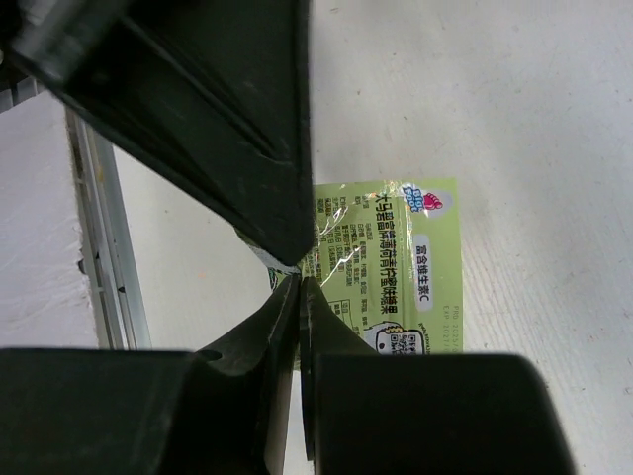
1. Estimate depth: the metal rail @ (x=98, y=199). Give it in cm.
The z-distance from the camera to the metal rail @ (x=98, y=199) is 33.0 cm.
2. Camera-wise, pixel (x=612, y=111) or the green sachet @ (x=397, y=261), which is closer?
Pixel (x=612, y=111) and the green sachet @ (x=397, y=261) differ in depth, and the closer of them is the green sachet @ (x=397, y=261).
3. As seen in the photo, which lies farther from the camera: pixel (x=495, y=241) or pixel (x=357, y=228)?
Between pixel (x=495, y=241) and pixel (x=357, y=228), the object deeper in the scene is pixel (x=495, y=241).
4. Need the closer of pixel (x=414, y=198) and pixel (x=552, y=54) to the camera.
Between pixel (x=552, y=54) and pixel (x=414, y=198), the nearer to the camera turns out to be pixel (x=414, y=198).
5. depth of pixel (x=554, y=26)
Give it in cm.
Pixel (x=554, y=26) appears at a camera distance of 23.3 cm.
